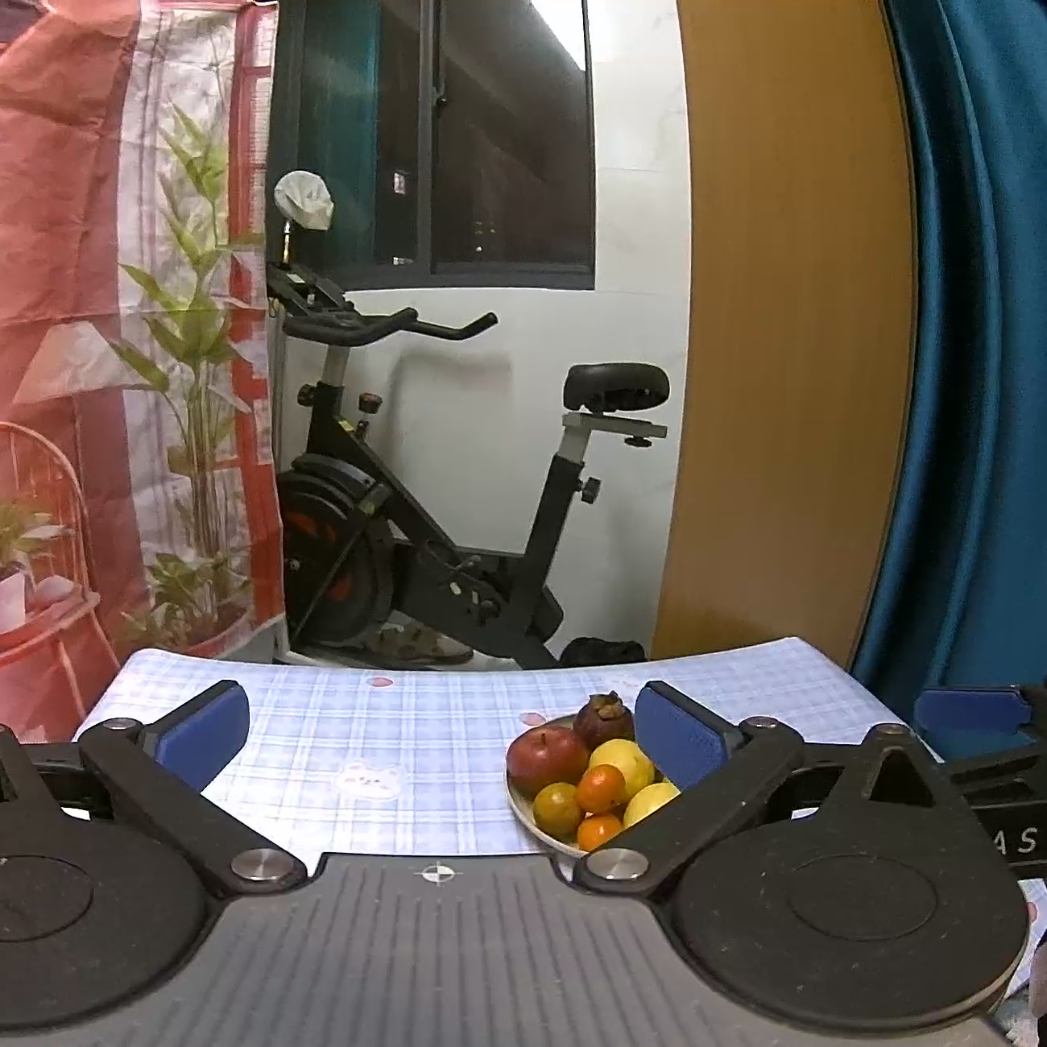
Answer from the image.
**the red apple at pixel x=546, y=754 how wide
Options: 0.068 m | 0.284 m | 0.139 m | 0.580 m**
0.068 m

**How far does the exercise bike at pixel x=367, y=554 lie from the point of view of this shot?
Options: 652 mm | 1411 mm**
1411 mm

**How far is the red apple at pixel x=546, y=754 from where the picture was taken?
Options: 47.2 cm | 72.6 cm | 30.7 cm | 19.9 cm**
47.2 cm

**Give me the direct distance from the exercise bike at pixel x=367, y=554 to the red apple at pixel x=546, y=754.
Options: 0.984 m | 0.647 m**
0.984 m

